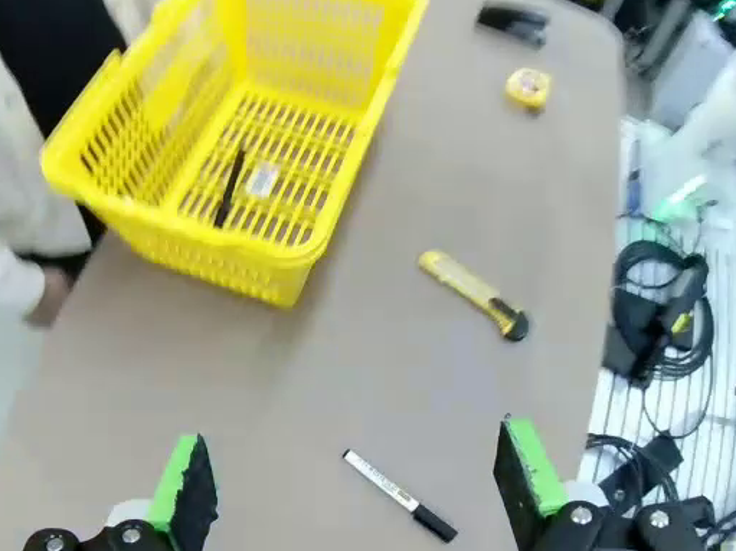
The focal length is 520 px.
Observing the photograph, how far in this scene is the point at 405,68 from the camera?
71.6 centimetres

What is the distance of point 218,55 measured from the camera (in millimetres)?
584

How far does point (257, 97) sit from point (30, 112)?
0.297 meters

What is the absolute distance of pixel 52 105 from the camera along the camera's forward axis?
0.496m

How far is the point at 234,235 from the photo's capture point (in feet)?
1.188

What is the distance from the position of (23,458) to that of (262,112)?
510 mm

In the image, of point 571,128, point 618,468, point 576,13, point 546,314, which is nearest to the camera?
point 546,314

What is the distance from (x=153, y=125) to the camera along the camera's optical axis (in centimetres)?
50.5

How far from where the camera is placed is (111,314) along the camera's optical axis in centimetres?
52.3

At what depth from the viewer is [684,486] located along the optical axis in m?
0.643

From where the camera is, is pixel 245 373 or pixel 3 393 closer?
pixel 245 373

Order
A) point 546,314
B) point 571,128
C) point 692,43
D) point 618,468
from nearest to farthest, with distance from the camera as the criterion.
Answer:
point 546,314, point 618,468, point 571,128, point 692,43

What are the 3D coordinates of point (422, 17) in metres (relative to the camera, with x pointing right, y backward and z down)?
(0.093, -0.773, -0.417)

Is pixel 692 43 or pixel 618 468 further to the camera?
pixel 692 43

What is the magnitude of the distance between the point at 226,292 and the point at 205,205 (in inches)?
4.52

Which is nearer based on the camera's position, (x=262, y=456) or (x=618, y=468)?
(x=262, y=456)

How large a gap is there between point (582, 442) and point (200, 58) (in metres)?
0.612

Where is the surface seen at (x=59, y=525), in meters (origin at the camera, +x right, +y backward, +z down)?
(-0.311, -0.422, 0.257)

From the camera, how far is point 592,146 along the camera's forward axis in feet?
2.288

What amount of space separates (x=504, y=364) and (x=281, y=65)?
17.73 inches

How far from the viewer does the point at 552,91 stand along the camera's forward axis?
0.736m

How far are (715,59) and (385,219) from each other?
1908mm

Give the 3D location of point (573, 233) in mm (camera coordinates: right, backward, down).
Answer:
(263, -629, -53)
